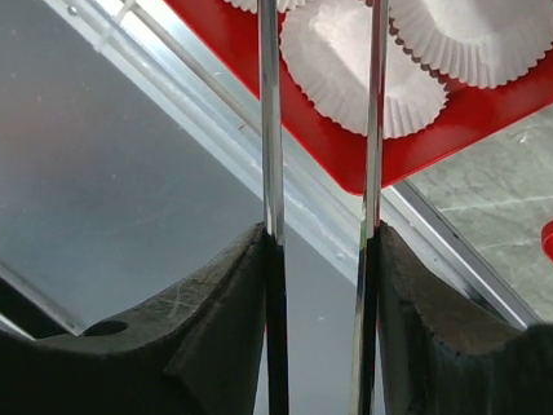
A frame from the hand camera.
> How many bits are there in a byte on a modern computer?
Eight bits.
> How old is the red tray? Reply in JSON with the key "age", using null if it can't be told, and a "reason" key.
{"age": null, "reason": "The photo can't show how old the tray is."}
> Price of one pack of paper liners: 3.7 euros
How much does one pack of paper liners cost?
One pack of paper liners costs 3.7 euros.
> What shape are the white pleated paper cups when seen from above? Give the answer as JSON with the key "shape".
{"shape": "round"}
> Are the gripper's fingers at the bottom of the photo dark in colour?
Yes, they are.
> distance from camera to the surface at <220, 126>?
34.1 cm
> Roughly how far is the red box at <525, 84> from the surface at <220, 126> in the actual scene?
19.5 cm
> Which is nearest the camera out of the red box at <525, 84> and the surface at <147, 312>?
the surface at <147, 312>
